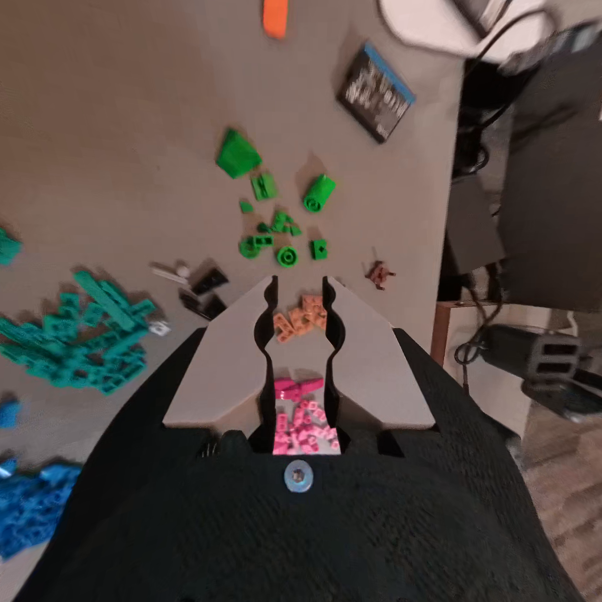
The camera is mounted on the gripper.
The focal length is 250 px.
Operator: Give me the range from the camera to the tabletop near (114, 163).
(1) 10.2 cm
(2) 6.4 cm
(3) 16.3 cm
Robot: (3) 16.3 cm
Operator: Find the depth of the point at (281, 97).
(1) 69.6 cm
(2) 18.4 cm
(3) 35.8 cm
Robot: (2) 18.4 cm
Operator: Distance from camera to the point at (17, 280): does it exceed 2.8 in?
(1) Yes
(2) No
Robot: (1) Yes
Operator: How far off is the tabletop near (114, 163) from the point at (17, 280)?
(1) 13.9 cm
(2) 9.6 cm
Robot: (2) 9.6 cm
